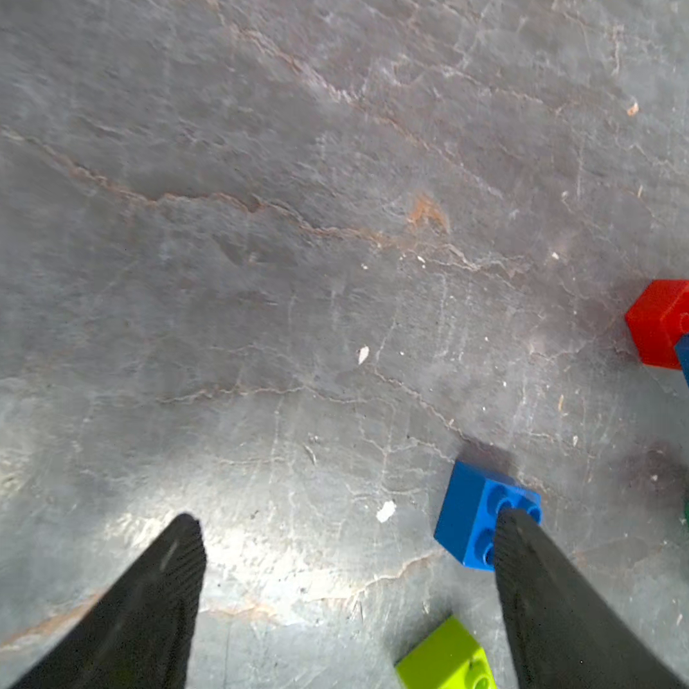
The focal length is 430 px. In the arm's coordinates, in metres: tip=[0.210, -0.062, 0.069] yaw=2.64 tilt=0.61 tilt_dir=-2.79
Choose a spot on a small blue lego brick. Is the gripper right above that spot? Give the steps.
Small blue lego brick: at (484, 491)
Going straight down, the gripper lands at: (270, 447)
Offset right in the picture ≈ 0.080 m
Offset up in the picture ≈ -0.021 m
Picture right, in the arm's axes = (cos(yaw), sin(yaw)) = (cos(2.64), sin(2.64)) = (-0.877, 0.481)
Picture up, in the arm's axes = (-sin(yaw), cos(yaw)) = (-0.481, -0.877)
Move = offset right × picture right + offset up × picture up = 0.080 × (-0.877, 0.481) + (-0.021) × (-0.481, -0.877) = (-0.060, 0.057) m
Target = tip + move = (0.210, -0.062) + (-0.060, 0.057) = (0.150, -0.005) m
Length of the move = √((-0.060)² + 0.057²) = 0.083 m
Lined up (within 0.02 m)? 0.083 ≥ 0.02, so no
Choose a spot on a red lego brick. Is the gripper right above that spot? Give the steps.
Red lego brick: at (668, 306)
Going straight down, the gripper lands at: (270, 447)
Offset right in the picture ≈ 0.197 m
Offset up in the picture ≈ 0.043 m
Picture right, in the arm's axes = (cos(yaw), sin(yaw)) = (cos(2.64), sin(2.64)) = (-0.877, 0.481)
Picture up, in the arm's axes = (-sin(yaw), cos(yaw)) = (-0.481, -0.877)
Move = offset right × picture right + offset up × picture up = 0.197 × (-0.877, 0.481) + 0.043 × (-0.481, -0.877) = (-0.193, 0.057) m
Target = tip + move = (0.210, -0.062) + (-0.193, 0.057) = (0.017, -0.005) m
Length of the move = √((-0.193)² + 0.057²) = 0.201 m
Lined up (within 0.02 m)? 0.201 ≥ 0.02, so no
